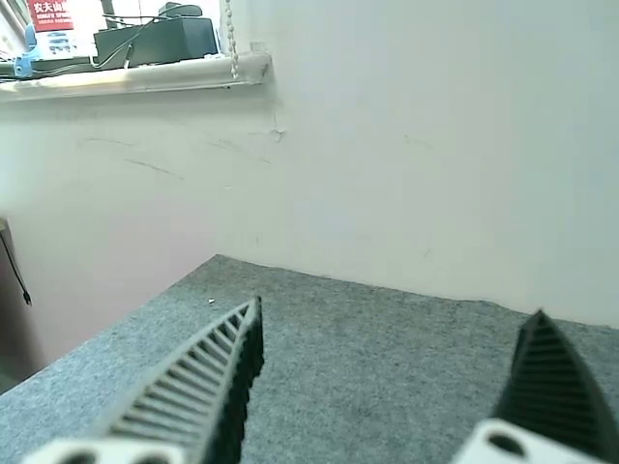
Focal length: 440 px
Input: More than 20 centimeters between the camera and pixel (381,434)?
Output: Yes.
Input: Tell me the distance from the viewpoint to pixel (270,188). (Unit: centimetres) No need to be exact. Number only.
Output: 57
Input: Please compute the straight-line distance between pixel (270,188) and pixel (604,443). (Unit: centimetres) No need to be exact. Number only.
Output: 51
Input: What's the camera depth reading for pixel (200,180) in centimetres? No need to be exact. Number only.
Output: 62
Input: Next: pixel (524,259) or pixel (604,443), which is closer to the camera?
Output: pixel (604,443)
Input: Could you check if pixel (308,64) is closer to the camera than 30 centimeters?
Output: No.
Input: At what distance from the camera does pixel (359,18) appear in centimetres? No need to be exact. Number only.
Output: 44
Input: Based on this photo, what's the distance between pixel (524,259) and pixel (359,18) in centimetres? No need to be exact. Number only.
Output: 30
